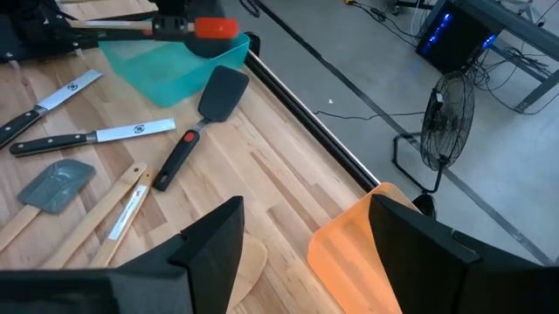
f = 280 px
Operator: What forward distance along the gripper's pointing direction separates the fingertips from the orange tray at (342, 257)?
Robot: The forward offset of the orange tray at (342, 257) from the gripper's fingertips along the gripper's axis is 0.27 meters.
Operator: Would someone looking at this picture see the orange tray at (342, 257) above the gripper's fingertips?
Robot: No.
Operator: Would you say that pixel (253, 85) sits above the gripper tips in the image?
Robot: Yes.
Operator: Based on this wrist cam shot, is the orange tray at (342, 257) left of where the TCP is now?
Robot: no
